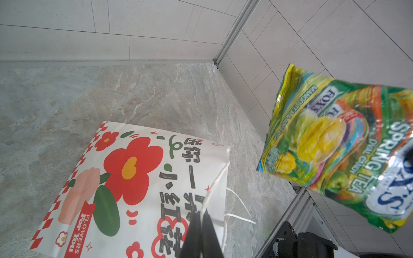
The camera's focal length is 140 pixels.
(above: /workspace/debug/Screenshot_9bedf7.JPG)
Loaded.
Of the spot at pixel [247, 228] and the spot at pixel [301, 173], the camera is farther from the spot at pixel [247, 228].
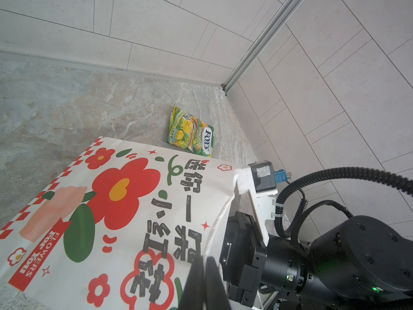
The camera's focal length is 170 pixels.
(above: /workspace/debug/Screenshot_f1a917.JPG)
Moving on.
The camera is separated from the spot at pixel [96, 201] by 19.2 cm.
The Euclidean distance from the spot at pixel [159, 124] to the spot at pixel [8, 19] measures 35.1 cm.
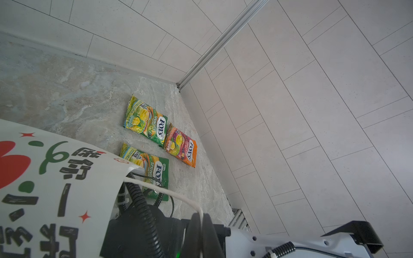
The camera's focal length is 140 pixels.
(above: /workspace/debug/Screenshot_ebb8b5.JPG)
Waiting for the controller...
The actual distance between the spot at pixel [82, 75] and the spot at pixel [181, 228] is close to 51.4 cm.
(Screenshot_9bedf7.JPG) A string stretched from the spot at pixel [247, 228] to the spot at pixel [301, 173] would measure 35.1 cm.
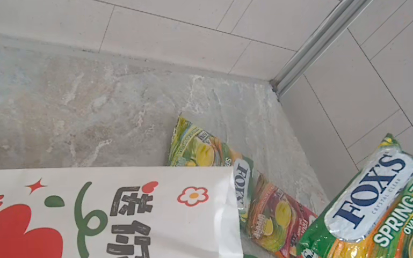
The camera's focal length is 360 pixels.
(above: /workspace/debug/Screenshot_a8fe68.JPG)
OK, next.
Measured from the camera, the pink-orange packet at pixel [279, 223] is 59.8 cm away.
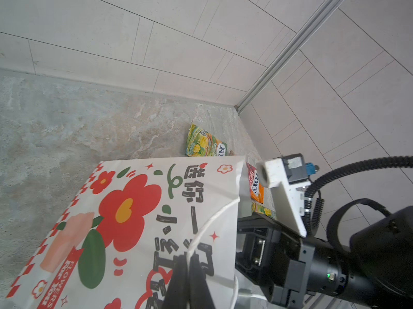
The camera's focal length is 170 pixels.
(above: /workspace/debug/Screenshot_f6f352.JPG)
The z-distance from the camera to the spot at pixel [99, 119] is 43.8 cm.
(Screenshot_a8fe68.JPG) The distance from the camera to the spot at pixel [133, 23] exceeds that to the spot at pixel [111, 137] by 12.1 cm.
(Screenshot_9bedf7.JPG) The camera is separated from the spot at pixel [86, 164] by 24.4 cm.
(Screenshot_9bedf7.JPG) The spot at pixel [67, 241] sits 17.1 cm from the camera.
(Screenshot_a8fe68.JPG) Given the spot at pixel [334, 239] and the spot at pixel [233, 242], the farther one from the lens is the spot at pixel [334, 239].
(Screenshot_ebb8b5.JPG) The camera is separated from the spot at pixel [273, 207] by 66.9 cm.
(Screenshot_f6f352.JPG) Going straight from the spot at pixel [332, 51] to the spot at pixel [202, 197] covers 74.3 cm.
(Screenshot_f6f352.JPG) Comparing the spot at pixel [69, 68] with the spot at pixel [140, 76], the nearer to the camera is the spot at pixel [69, 68].
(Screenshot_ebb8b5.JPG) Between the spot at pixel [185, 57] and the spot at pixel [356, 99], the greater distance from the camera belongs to the spot at pixel [185, 57].
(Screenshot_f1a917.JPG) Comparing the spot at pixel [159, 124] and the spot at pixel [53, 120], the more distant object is the spot at pixel [159, 124].
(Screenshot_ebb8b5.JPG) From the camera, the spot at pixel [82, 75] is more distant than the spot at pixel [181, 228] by 27.2 cm.
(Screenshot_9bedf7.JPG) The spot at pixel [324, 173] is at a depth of 17.0 cm.
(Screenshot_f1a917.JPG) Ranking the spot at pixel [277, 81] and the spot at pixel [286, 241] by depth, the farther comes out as the spot at pixel [277, 81].
